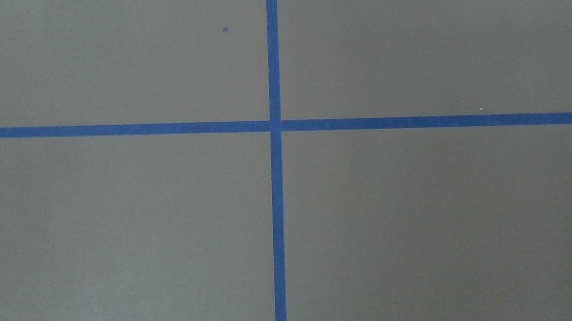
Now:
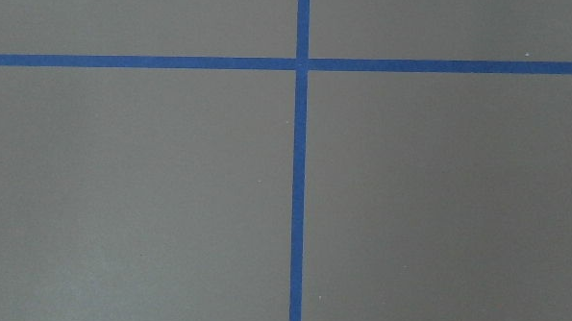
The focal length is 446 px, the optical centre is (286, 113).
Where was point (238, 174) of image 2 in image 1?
[223, 229]
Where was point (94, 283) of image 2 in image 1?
out of view
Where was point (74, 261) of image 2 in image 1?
[72, 318]
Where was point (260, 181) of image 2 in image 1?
[242, 235]
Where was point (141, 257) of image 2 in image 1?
[135, 311]
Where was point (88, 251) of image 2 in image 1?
[86, 307]
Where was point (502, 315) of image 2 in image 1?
out of view
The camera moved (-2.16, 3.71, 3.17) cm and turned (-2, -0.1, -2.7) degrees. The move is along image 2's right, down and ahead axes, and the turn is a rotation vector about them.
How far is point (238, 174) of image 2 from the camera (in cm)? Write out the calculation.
Same point in image 1: (223, 229)
Lens distortion: small
Without the rotation = (223, 229) rotated by (2, 0.1, 2.7) degrees = (219, 209)
Parallax in y = 209 − 174 = 35 px
Pixels from centre = 209 − 113 = 96 px
Depth = (focal length × move down − pixels from centre × move ahead) ÷ parallax = (446 × 3.71 − 96 × 3.17) ÷ 35 = (1654.66 − 304.32) ÷ 35 = 1350.34 ÷ 35 = 38.6 cm
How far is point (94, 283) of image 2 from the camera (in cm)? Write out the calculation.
Same point in image 1: out of view, so can't triangulate
Estimated depth ≈ 39.3 cm
